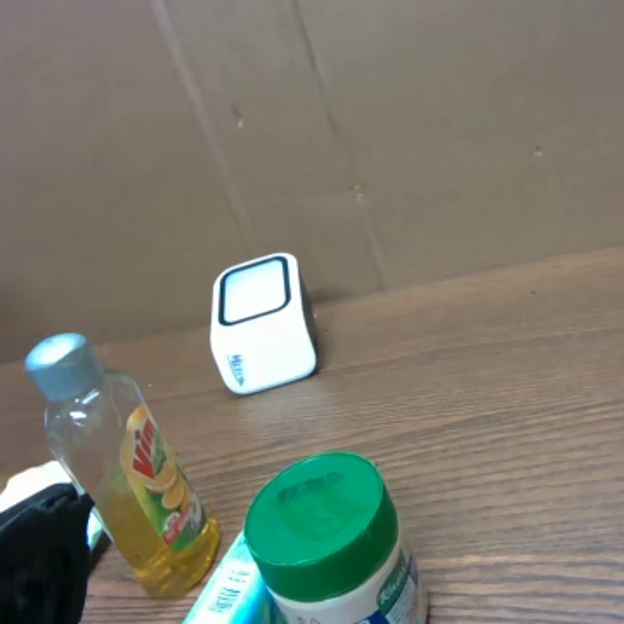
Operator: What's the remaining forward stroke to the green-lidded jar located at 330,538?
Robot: approx. 0.099 m
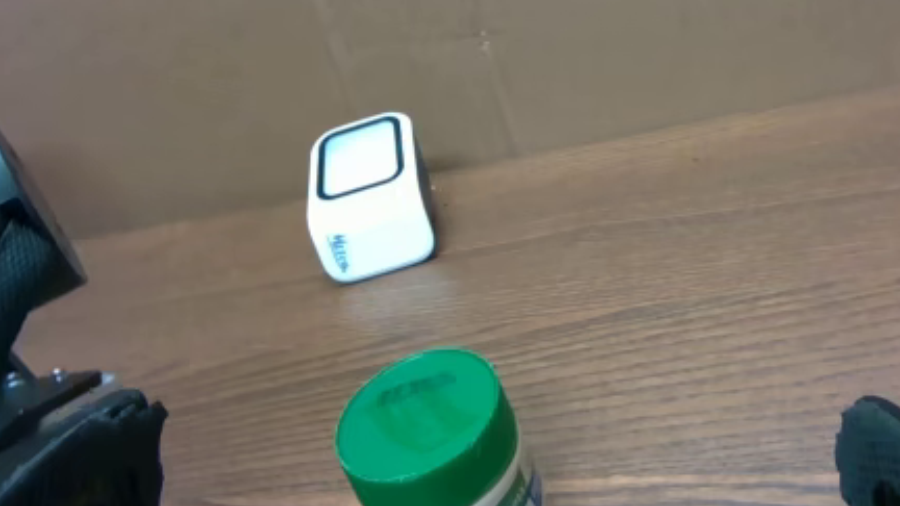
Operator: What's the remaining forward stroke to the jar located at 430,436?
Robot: approx. 0.110 m
